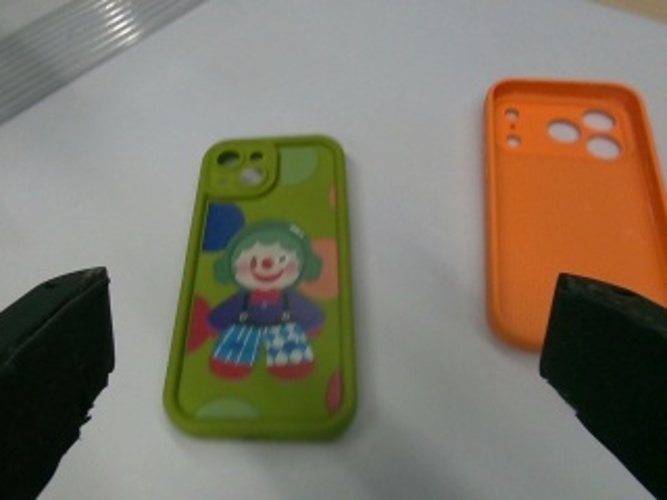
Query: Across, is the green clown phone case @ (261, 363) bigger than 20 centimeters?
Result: No.
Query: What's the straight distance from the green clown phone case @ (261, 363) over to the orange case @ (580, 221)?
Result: Best guess: 15.9 centimeters.
